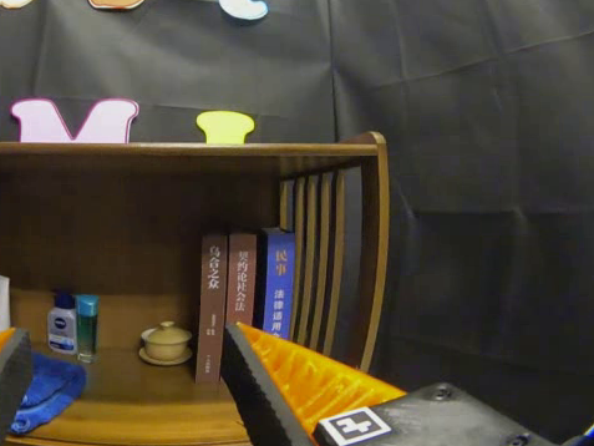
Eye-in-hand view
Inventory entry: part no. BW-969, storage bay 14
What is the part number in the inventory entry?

The part number is BW-969.

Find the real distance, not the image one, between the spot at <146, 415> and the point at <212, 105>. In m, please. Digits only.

0.920

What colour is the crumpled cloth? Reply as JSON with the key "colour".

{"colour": "blue"}

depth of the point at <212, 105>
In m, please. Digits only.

1.082

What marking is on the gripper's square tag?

White cross-like shape on black

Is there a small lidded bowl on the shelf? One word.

Yes

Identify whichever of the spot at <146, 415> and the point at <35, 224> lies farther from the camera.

point at <35, 224>

